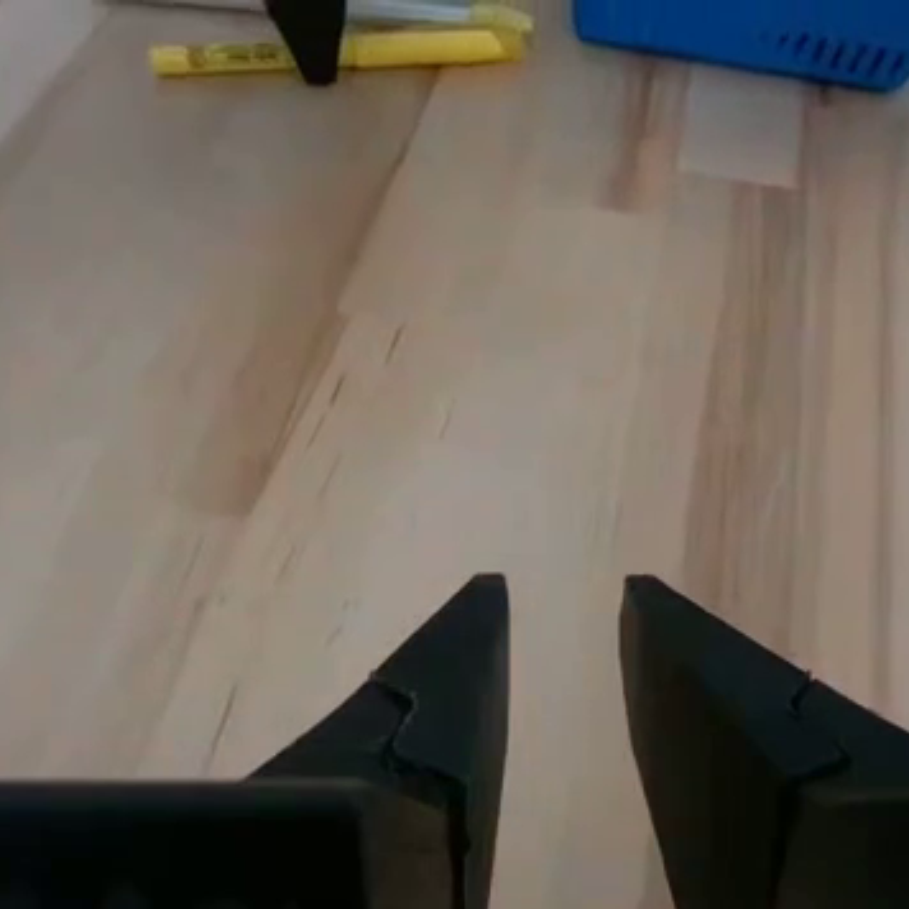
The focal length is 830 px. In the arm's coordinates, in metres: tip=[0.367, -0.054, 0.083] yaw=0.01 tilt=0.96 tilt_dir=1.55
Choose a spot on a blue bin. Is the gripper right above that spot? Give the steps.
Blue bin: pixel (854, 42)
Going straight down, the gripper lands at: (524, 772)
Error right in the image ≈ 0.117 m
Error up in the image ≈ 0.242 m
Image right, in the arm's axes = (cos(yaw), sin(yaw)) = (cos(0.01), sin(0.01)) = (1.000, 0.010)
Image up, in the arm's axes = (-sin(yaw), cos(yaw)) = (-0.010, 1.000)
Move = error right × image right + error up × image up = 0.117 × (1.000, 0.010) + 0.242 × (-0.010, 1.000) = (0.115, 0.243) m
Goal = tip + move = (0.367, -0.054) + (0.115, 0.243) = (0.482, 0.189) m
Length of the move = √(0.115² + 0.243²) = 0.269 m
Lined up (within 0.02 m)? 0.269 ≥ 0.02, so no
